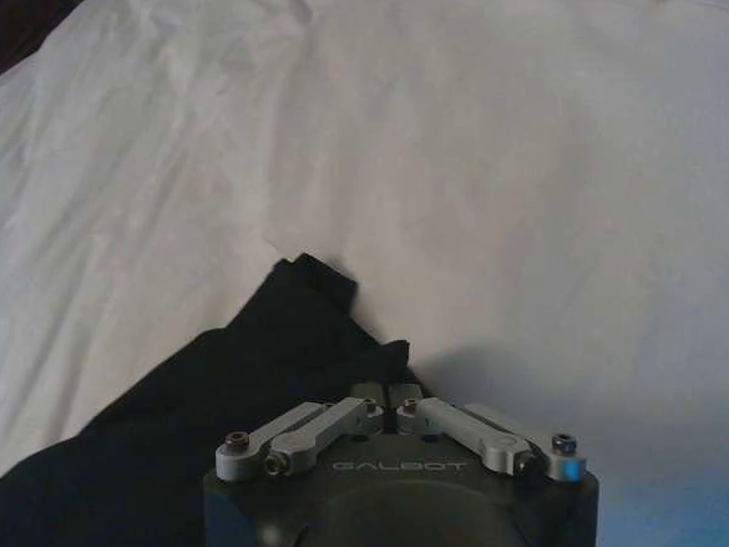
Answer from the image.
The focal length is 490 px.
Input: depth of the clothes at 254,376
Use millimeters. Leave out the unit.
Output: 286
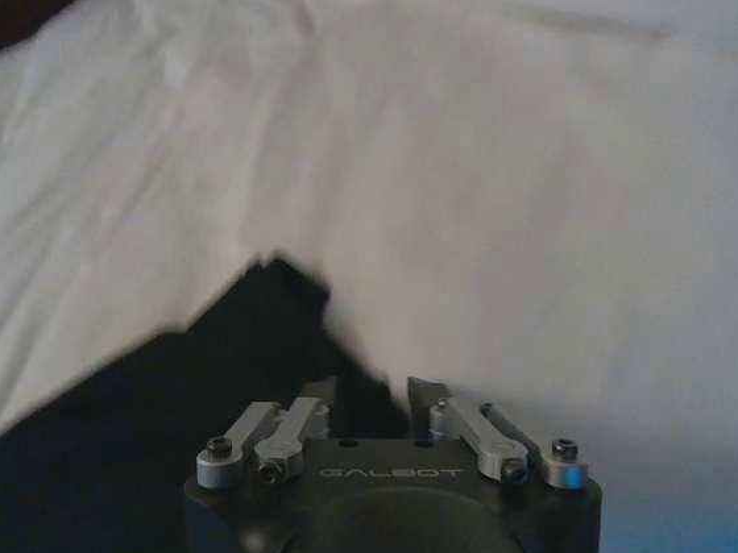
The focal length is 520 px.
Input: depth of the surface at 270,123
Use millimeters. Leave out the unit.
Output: 434
